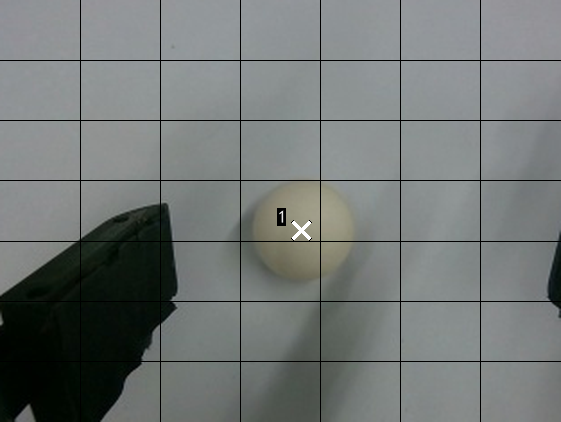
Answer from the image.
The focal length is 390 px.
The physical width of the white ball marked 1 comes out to 0.039 m.
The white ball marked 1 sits 0.138 m from the camera.
